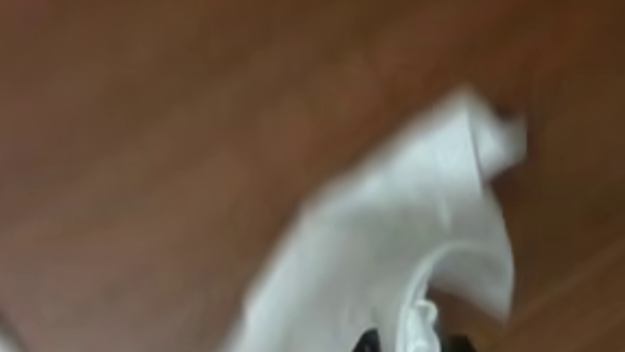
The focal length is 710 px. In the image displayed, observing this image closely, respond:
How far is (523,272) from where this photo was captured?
1.428 ft

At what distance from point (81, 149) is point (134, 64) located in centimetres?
7.7

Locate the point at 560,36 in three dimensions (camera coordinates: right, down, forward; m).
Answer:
(0.167, -0.094, 0.454)

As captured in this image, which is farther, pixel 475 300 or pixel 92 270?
pixel 92 270

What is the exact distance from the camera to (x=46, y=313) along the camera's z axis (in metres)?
0.57

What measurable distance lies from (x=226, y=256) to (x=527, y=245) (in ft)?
0.69

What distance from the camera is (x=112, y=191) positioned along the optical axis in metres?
0.57

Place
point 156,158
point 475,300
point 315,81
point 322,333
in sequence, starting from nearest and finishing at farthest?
point 475,300, point 322,333, point 315,81, point 156,158

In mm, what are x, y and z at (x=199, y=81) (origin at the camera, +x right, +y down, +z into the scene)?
(-83, -73, 558)

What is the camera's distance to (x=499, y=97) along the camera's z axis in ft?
1.52

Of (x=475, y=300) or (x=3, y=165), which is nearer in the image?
(x=475, y=300)

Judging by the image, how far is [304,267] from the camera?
1.613ft

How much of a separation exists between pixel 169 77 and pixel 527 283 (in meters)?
0.31

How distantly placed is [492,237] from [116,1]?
36.8 centimetres

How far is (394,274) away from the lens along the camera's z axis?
0.47m

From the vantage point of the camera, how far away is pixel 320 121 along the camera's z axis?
0.51m

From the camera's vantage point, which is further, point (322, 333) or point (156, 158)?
point (156, 158)

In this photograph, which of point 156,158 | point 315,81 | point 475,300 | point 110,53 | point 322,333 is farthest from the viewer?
point 110,53

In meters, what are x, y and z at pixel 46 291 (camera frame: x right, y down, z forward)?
(-0.191, 0.083, 0.571)

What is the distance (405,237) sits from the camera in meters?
0.47

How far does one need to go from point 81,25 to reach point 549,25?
0.38 meters

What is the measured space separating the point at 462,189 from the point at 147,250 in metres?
0.23

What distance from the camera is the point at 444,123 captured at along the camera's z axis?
473 mm
